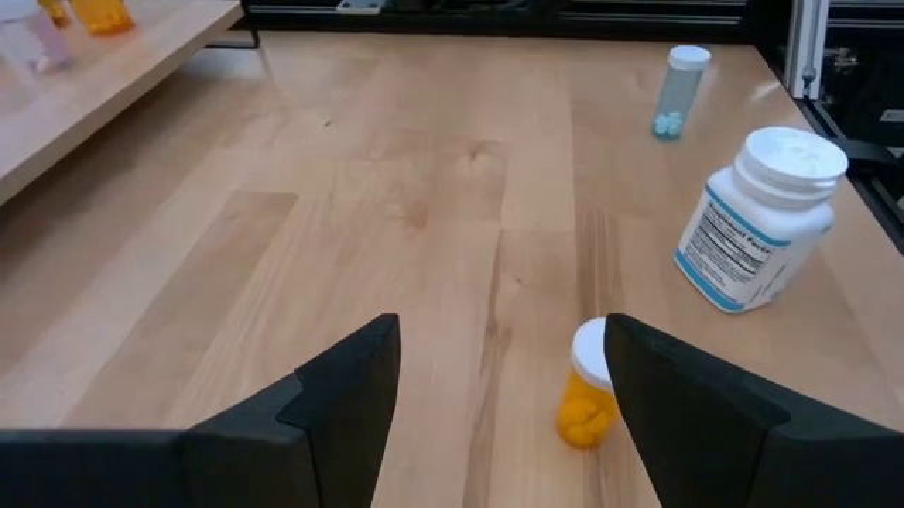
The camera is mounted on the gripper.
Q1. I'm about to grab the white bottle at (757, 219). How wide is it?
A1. 5.6 cm.

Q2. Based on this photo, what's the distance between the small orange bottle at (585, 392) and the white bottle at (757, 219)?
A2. 11.4 cm.

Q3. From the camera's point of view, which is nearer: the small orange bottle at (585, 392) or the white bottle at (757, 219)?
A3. The small orange bottle.

